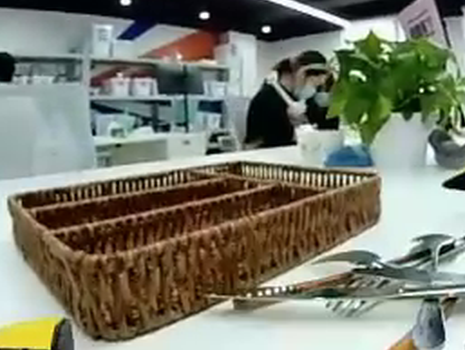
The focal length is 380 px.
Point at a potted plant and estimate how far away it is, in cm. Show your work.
Pixel: (398, 87)
Edge pixels: (351, 45), (431, 126)
Apparent size = sqrt((431 - 351)^2 + (126 - 45)^2) = 114 px
Real size ≈ 25.2 cm
Depth = focal length * real size / apparent size = 380 * 25.2 / 114 = 84.0 cm
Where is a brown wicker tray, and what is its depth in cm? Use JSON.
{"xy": [132, 252], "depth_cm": 18.9}
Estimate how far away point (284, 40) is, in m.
5.69
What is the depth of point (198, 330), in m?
0.20
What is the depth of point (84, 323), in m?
0.18
